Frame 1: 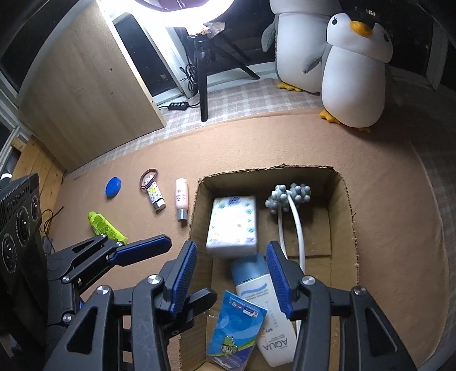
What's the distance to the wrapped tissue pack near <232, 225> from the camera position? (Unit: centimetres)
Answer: 20.5 centimetres.
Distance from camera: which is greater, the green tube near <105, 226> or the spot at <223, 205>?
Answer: The green tube near <105, 226>.
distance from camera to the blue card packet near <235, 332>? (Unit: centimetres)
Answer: 15.0 centimetres.
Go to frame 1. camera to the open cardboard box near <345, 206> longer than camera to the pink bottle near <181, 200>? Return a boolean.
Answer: False
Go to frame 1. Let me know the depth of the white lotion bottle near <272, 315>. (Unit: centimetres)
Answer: 14.6 centimetres.
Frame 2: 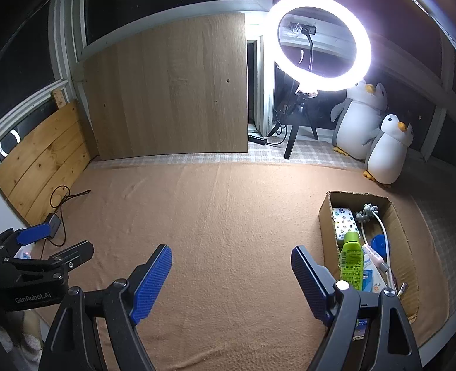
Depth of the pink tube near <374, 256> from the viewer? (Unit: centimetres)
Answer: 21.8 centimetres.
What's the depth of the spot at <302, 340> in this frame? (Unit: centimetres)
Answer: 16.9 centimetres.
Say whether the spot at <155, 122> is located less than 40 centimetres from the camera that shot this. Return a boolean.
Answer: False
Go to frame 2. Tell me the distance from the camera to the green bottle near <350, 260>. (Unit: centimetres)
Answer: 21.3 centimetres.
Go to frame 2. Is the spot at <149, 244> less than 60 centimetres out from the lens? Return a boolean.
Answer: True
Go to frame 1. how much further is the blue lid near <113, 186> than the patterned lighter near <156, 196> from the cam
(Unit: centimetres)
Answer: 5.9 centimetres.
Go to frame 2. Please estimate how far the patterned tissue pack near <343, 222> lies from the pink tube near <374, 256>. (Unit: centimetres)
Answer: 8.9 centimetres.
